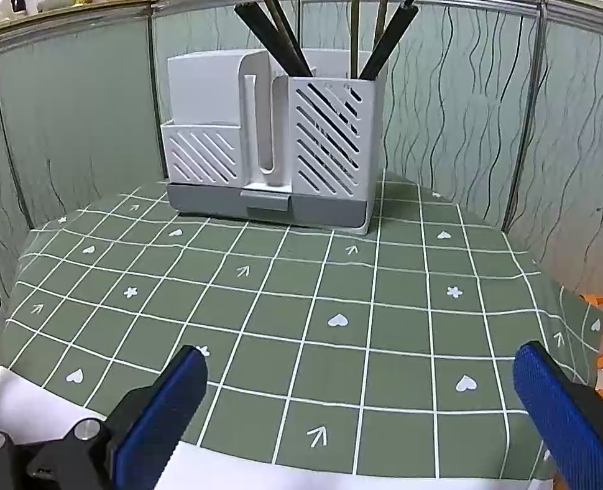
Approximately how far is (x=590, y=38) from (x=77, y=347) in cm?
77.5

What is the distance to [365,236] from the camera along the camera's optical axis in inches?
15.74

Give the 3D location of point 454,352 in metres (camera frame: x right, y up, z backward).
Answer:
(0.113, -0.081, -0.262)

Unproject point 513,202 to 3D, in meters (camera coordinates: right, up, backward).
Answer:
(0.384, 0.080, -0.621)

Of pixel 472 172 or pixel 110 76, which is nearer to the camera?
pixel 472 172

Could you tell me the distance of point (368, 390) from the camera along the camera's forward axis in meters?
0.241

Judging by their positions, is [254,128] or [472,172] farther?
[472,172]

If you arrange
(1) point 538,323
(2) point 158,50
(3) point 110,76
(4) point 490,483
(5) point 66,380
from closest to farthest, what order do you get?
(4) point 490,483, (5) point 66,380, (1) point 538,323, (3) point 110,76, (2) point 158,50

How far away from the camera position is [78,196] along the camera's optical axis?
2.677ft

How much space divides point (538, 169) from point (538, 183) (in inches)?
1.02

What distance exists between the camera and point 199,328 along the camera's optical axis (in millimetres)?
294

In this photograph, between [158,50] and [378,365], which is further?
[158,50]

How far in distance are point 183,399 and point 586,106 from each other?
2.213ft

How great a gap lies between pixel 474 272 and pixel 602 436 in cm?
29.9

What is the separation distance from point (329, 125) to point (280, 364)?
21.7cm

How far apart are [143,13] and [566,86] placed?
3.180 ft

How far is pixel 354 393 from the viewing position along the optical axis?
0.240 m

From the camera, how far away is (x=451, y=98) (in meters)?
0.602

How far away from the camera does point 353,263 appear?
35.8 centimetres

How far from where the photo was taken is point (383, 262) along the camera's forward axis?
0.359 meters

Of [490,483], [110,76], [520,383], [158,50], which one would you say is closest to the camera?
[520,383]

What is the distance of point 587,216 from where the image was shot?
0.552m

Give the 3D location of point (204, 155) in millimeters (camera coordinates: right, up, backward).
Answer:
(-108, 97, -403)
